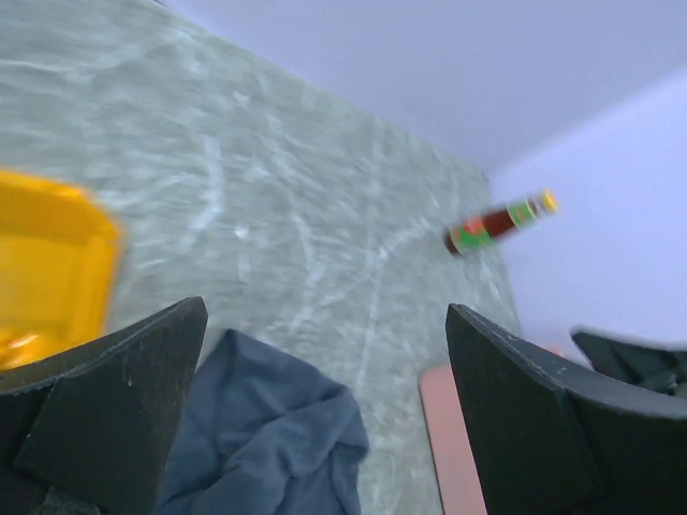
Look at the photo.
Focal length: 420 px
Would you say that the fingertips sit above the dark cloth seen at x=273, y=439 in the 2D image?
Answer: yes
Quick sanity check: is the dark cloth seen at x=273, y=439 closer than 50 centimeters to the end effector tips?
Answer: yes
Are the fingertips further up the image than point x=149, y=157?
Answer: no
